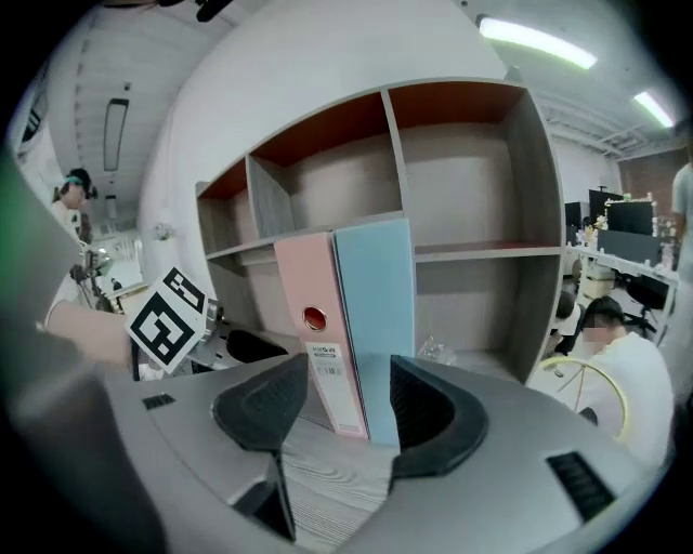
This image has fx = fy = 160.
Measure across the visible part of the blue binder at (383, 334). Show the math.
True span ~ 5.8 cm
Endpoints: (350, 339), (414, 330)
Apparent span = sqrt((414 - 350)**2 + (339 - 330)**2) = 65 px
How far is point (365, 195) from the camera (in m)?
0.34
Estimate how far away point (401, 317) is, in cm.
12.8
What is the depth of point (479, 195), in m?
0.26
